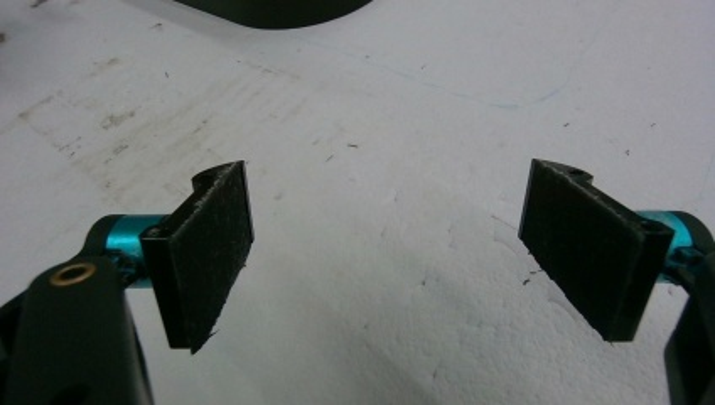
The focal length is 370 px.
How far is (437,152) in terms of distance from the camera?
180mm

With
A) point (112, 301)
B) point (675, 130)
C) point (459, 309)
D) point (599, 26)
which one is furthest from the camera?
point (599, 26)

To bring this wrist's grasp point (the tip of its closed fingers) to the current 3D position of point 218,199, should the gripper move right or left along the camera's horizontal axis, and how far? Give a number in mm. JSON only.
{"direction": "left", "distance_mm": 43}

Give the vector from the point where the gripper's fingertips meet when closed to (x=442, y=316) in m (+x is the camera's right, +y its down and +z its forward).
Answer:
(0.022, 0.035, 0.021)

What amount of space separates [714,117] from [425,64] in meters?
0.144

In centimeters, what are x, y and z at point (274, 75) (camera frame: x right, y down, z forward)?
(-5.3, -8.2, 23.6)

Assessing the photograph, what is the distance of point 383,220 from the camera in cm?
16.1

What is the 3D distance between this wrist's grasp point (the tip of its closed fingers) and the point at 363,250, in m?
0.044

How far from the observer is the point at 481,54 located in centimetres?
22.3

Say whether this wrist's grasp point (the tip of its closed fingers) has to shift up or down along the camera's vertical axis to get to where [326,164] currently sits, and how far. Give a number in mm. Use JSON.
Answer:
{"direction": "up", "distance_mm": 25}

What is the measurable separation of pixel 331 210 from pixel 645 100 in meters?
0.168

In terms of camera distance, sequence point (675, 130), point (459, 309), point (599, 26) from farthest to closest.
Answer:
point (599, 26), point (675, 130), point (459, 309)

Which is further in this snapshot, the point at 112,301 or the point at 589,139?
the point at 589,139

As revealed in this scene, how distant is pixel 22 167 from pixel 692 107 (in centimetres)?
36.1

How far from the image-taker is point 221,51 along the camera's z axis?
260mm

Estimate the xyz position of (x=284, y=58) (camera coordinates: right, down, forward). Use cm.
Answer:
(-4.9, -9.7, 24.6)

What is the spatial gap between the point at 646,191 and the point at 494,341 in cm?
9.6

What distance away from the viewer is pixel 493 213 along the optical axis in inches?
6.16

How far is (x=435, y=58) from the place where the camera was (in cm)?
22.6

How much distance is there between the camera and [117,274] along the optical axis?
0.065 metres

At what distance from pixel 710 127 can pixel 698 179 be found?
3.7 centimetres

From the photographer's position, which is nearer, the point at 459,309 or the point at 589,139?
the point at 459,309

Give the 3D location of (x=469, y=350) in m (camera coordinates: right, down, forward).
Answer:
(0.039, 0.051, 0.126)

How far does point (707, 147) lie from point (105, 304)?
22.7cm

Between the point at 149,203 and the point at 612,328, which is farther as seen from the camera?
the point at 149,203

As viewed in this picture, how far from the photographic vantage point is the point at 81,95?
0.820 ft

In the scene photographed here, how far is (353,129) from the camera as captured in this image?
19.7cm
